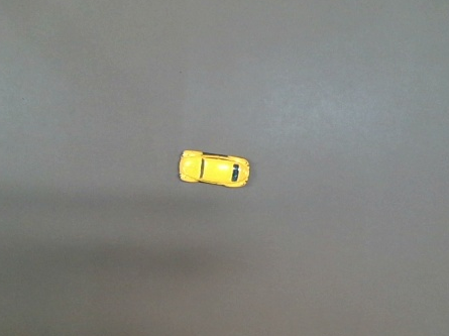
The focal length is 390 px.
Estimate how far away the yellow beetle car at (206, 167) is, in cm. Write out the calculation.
Actual size ≈ 10.6 cm
Opposite edges: (178, 164), (249, 173)
Apparent size = √((249 - 178)² + (173 - 164)²) = 72 px
Depth = focal length · actual size / apparent size = 390 · 10.6 / 72 = 57.4 cm
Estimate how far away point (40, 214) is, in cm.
63.2
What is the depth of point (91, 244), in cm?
63.6
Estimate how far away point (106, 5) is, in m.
0.58
